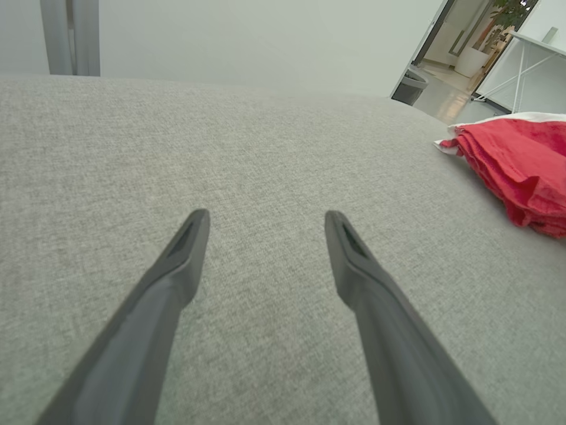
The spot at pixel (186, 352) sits 9.3 cm from the camera.
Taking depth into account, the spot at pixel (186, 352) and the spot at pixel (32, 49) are 54.3 cm apart.
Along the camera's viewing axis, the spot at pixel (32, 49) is 38.5 cm out.
